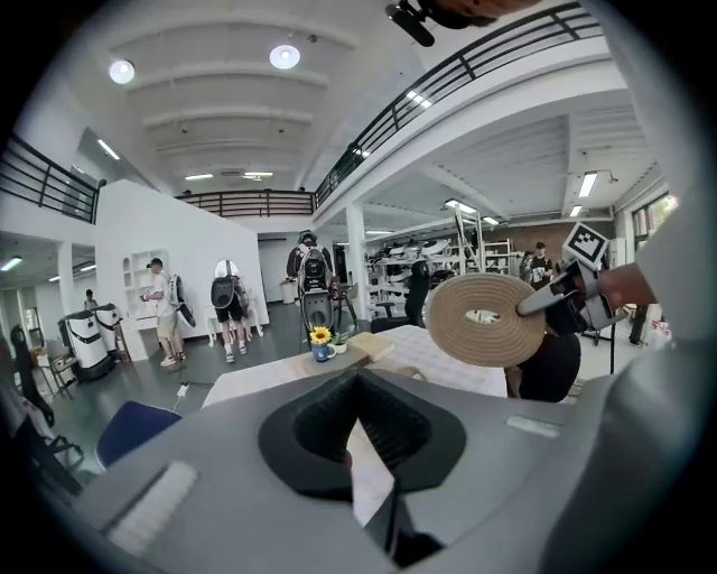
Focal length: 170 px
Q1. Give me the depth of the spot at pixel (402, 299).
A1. 305.5 centimetres.

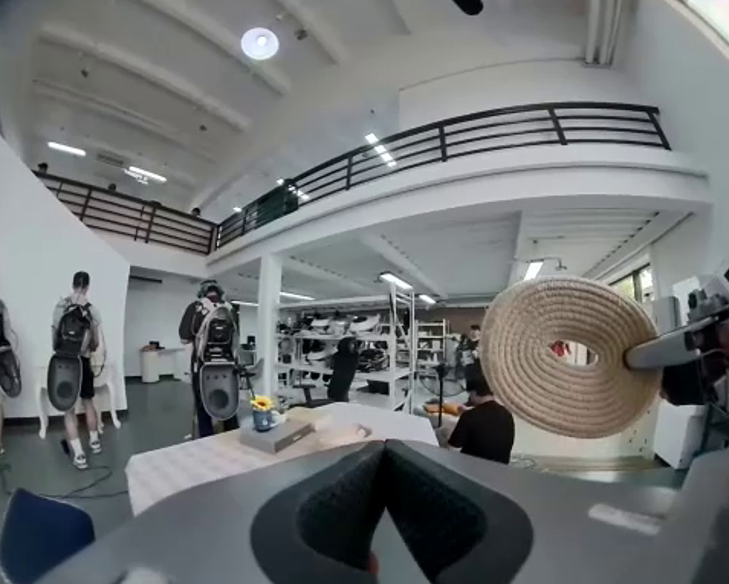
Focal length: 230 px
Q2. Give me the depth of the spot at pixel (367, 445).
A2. 9.1 centimetres.

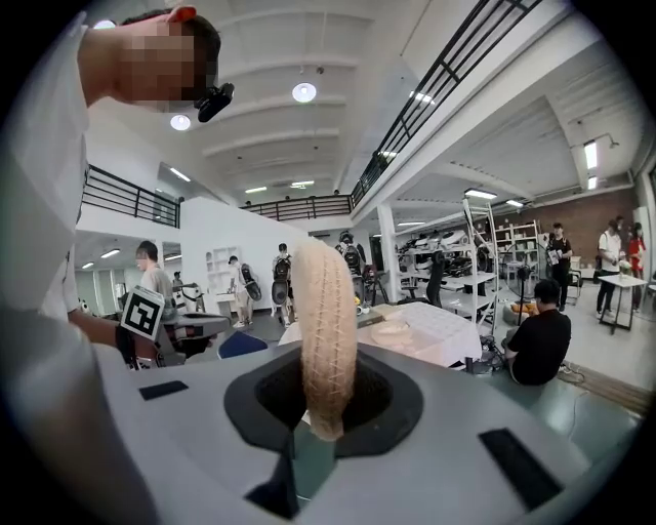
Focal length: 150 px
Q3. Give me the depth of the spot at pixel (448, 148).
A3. 130.8 centimetres.

